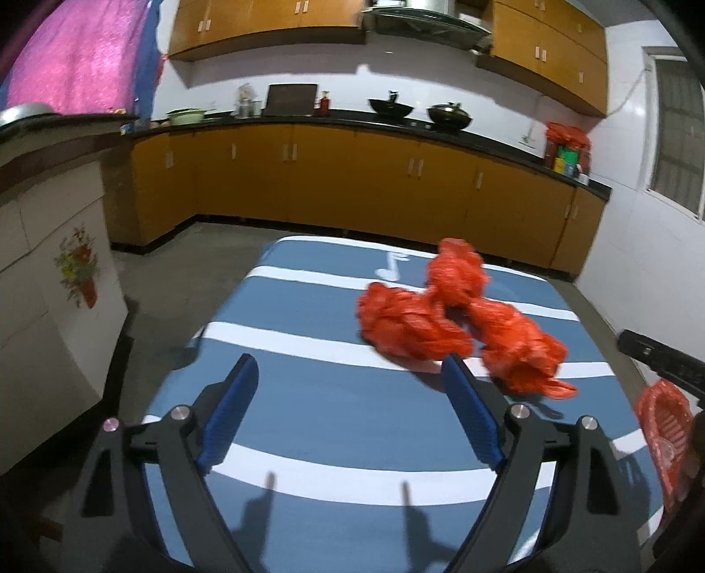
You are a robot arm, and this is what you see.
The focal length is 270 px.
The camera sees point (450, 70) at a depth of one hundred forty-nine centimetres.
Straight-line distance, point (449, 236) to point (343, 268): one hundred forty-six centimetres.
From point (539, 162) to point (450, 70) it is one hundred six centimetres.
